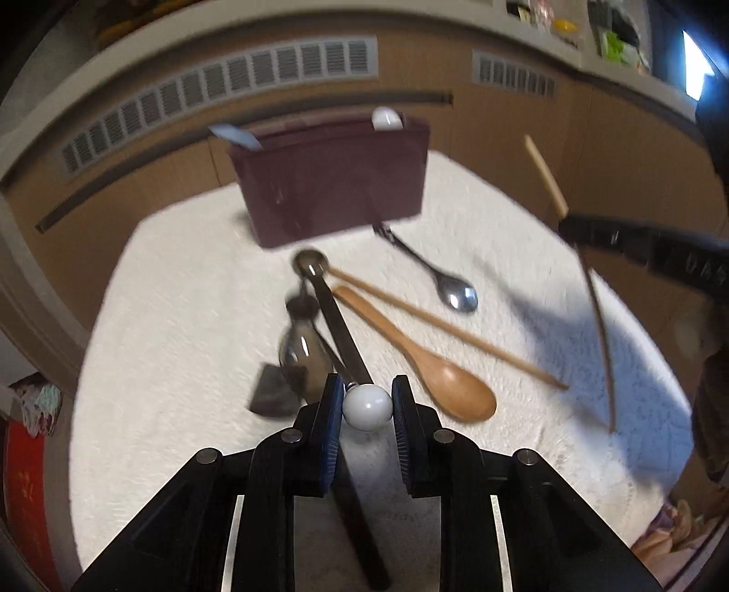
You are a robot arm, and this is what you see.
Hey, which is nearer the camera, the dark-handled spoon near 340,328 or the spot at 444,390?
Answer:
the spot at 444,390
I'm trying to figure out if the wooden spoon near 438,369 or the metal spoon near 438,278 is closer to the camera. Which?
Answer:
the wooden spoon
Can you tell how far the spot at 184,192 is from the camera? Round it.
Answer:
approximately 15in
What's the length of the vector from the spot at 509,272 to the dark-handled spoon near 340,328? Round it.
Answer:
approximately 6in
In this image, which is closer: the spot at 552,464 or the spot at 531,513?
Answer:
the spot at 531,513
